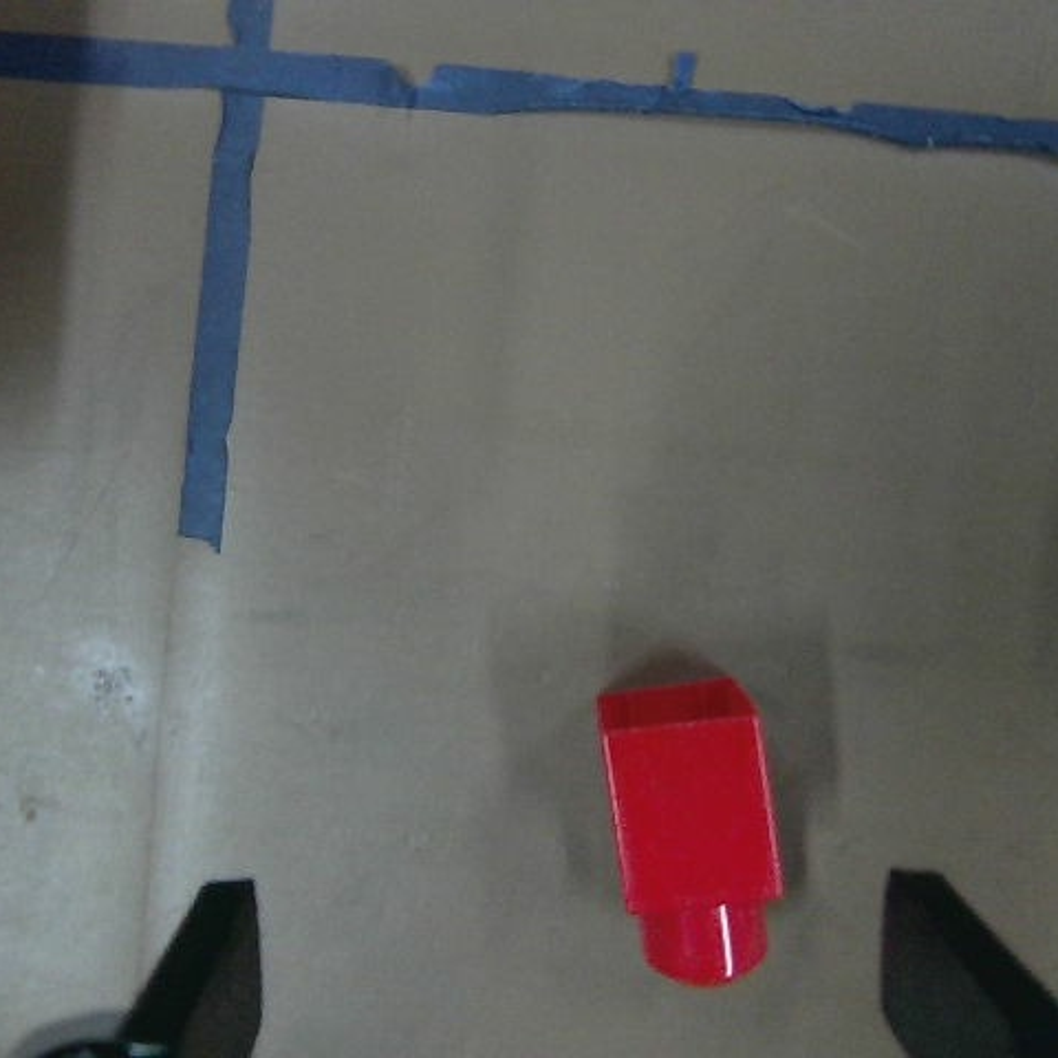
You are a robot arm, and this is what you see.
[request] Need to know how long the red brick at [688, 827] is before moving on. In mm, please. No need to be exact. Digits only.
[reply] 59
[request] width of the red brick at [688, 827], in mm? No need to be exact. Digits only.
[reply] 30
